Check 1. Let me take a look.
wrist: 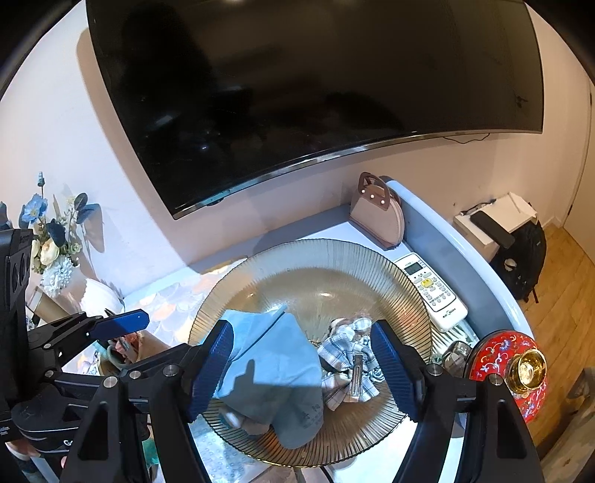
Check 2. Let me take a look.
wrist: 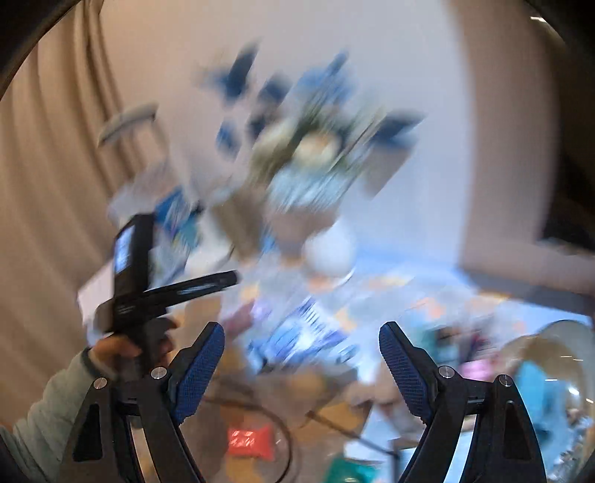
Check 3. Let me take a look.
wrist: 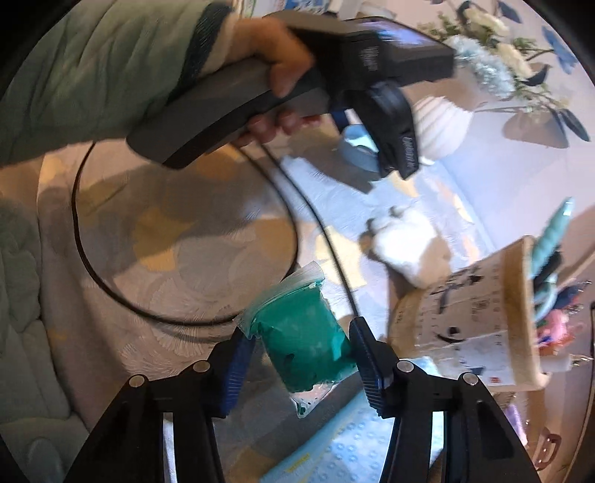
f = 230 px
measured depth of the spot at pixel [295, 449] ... 122mm
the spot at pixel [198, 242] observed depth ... 163mm
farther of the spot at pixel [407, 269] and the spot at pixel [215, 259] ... the spot at pixel [407, 269]
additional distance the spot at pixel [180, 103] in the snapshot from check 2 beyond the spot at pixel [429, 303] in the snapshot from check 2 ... 103mm
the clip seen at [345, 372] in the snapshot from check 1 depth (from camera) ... 216mm
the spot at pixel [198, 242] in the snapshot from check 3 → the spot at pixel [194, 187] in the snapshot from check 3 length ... 56mm
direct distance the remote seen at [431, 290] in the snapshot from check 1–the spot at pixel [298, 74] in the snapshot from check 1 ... 308mm
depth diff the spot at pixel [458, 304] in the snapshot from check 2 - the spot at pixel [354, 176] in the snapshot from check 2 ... -71mm
